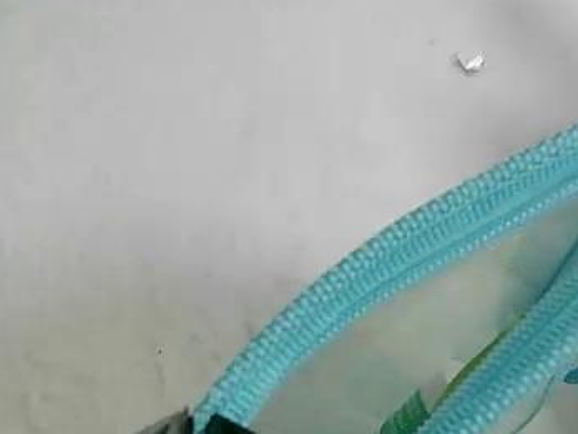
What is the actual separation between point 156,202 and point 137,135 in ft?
0.117

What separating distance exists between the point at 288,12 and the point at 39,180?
0.147 metres

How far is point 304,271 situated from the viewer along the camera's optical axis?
329 mm

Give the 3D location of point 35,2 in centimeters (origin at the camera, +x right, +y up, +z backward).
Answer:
(-12.8, 10.8, -38.1)

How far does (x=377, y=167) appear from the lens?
350 mm

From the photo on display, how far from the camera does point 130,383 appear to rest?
0.308 metres

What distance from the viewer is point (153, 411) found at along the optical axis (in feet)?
0.993

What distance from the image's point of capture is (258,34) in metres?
0.376

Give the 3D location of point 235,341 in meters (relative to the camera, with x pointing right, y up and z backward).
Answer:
(-0.023, -0.053, -0.315)

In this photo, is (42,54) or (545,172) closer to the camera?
(545,172)

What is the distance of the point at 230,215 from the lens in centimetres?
33.9

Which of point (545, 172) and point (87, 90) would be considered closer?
point (545, 172)

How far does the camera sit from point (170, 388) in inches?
12.09

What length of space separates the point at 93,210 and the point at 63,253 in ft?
0.079

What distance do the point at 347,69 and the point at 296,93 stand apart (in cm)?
2.8

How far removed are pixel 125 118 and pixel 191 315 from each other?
0.103 meters

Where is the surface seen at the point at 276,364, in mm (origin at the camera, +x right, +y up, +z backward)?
(-2, -28, -141)

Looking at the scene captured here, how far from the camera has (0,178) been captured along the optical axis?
343 mm

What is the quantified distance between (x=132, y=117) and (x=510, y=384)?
24.7 cm

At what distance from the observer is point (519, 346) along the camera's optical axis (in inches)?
6.26
